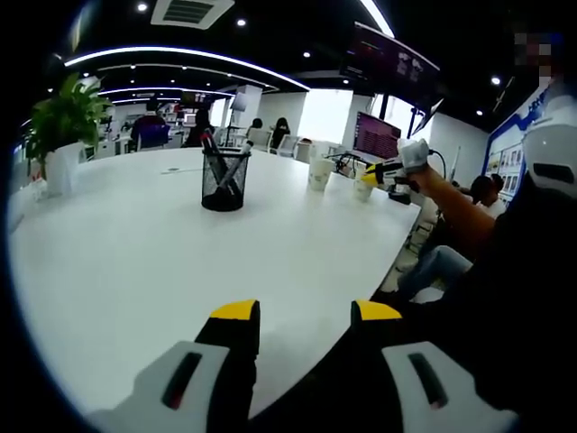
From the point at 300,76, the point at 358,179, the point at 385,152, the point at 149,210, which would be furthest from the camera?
the point at 300,76

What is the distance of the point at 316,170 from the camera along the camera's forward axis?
50.8cm

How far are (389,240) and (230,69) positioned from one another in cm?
612.1

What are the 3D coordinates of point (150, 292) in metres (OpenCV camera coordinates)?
(-0.141, 0.068, 0.128)

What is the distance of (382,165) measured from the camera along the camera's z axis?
1.508 ft

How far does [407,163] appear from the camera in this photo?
374 mm

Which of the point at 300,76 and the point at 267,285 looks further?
the point at 300,76

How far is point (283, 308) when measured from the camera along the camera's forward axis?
6.35 inches

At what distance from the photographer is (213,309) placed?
140 millimetres

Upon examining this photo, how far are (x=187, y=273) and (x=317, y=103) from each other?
5884 mm

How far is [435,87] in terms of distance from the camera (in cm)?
72.5

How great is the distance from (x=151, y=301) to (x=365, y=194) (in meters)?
0.531

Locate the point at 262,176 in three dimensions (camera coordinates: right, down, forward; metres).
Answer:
(-0.116, -0.134, 0.572)

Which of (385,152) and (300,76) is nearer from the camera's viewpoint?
(385,152)

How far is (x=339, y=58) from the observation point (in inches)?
117.21

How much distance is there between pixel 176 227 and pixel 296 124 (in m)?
5.923

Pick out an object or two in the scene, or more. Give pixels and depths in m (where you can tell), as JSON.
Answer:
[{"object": "potted plant", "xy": [61, 135]}, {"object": "pen holder", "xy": [224, 184], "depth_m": 0.294}]

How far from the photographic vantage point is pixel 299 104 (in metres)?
5.159
